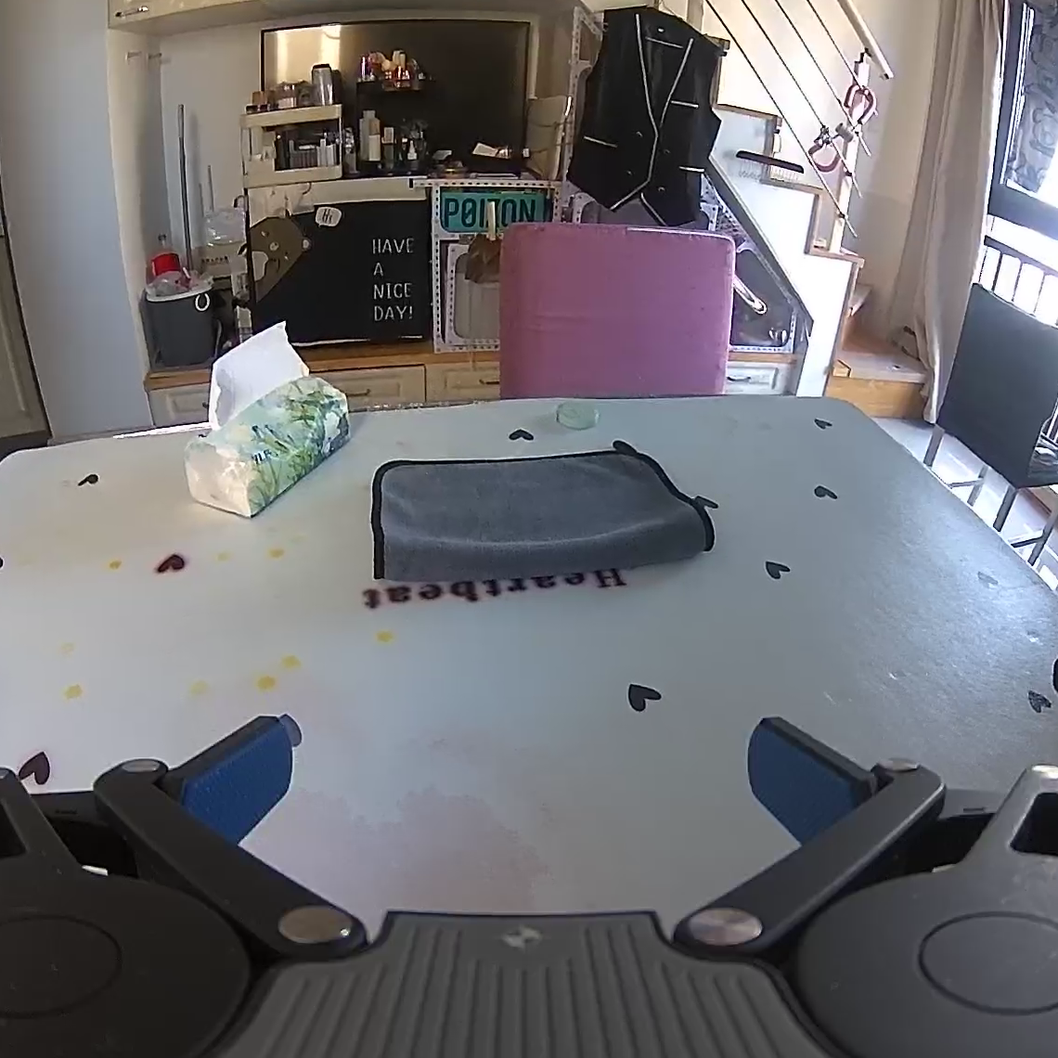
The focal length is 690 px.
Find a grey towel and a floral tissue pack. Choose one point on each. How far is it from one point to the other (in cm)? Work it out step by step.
Grey towel: at (467, 519), depth ≈ 62.8 cm
Floral tissue pack: at (291, 427), depth ≈ 65.5 cm
Difference across the image ≈ 20.2 cm
Depth difference = 65.5 - 62.8 = 2.7 cm
Straight-line distance = sqrt(difference across the image^2 + depth difference^2) = sqrt(20.2^2 + 2.7^2) = 20.4 cm
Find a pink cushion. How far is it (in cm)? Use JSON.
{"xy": [606, 310], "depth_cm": 200.6}
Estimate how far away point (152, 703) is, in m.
0.45
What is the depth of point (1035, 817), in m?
0.07
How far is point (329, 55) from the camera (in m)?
1.88
